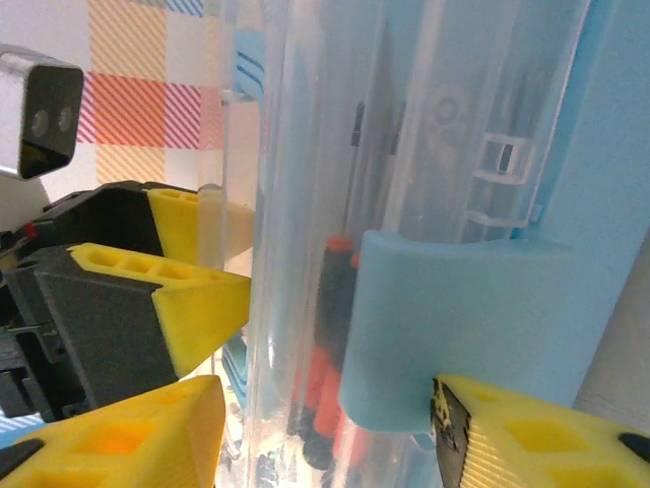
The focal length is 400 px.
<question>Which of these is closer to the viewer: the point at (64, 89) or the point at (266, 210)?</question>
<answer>The point at (266, 210)</answer>
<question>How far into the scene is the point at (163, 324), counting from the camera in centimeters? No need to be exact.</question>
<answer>~13 cm</answer>
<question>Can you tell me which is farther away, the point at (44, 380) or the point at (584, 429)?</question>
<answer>The point at (44, 380)</answer>
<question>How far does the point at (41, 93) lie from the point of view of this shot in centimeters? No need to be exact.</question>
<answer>~14 cm</answer>
